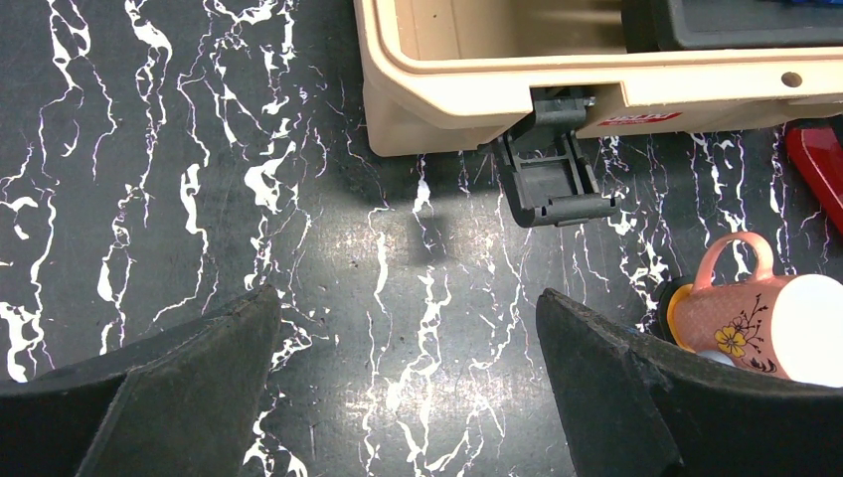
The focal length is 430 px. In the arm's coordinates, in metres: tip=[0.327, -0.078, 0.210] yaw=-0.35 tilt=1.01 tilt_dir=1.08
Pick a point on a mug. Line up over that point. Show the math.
Mug: pixel (764, 320)
Going straight down, the gripper lands at: (355, 293)
Error right in the picture ≈ 0.274 m
Error up in the picture ≈ -0.017 m
Picture right, in the arm's axes = (cos(yaw), sin(yaw)) = (cos(-0.35), sin(-0.35)) = (0.939, -0.343)
Picture up, in the arm's axes = (-sin(yaw), cos(yaw)) = (0.343, 0.939)
Move = error right × picture right + error up × picture up = 0.274 × (0.939, -0.343) + (-0.017) × (0.343, 0.939) = (0.251, -0.110) m
Target = tip + move = (0.327, -0.078) + (0.251, -0.110) = (0.578, -0.188) m
Distance to move = √(0.251² + (-0.110)²) = 0.274 m
Already lined up (within 0.02 m)? 0.274 ≥ 0.02, so no
